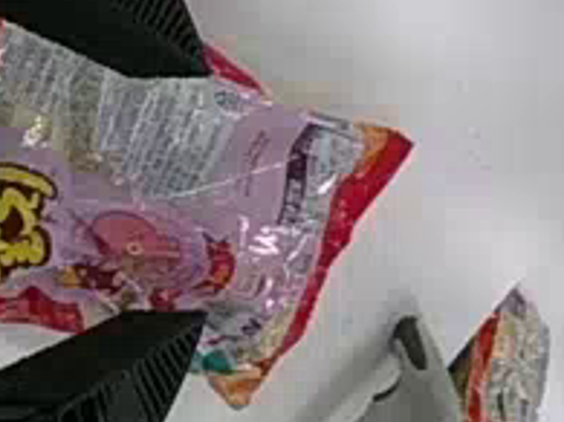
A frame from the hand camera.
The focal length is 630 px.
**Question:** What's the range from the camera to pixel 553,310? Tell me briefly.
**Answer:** Looks like 83.3 centimeters.

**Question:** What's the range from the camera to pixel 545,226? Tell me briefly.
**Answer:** Looks like 59.9 centimeters.

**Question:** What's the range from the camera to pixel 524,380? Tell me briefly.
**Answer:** Looks like 67.1 centimeters.

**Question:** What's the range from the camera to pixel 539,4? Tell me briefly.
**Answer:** Looks like 44.3 centimeters.

